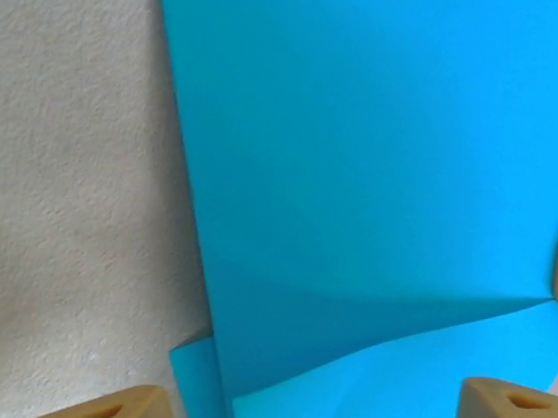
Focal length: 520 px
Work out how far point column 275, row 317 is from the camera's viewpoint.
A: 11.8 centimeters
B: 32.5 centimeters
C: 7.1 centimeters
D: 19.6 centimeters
A
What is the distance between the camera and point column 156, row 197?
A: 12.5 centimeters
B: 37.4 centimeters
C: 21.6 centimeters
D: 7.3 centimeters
A
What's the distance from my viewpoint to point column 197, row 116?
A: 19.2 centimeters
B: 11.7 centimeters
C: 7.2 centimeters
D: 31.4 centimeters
B
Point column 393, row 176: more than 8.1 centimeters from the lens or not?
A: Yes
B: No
A
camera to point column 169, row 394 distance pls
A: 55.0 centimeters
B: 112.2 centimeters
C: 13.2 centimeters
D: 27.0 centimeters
C
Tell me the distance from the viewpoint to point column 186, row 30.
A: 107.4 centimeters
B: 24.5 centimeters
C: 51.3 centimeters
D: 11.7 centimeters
D
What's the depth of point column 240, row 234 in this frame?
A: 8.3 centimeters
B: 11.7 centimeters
B
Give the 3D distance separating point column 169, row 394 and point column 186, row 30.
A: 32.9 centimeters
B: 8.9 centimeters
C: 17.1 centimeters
B
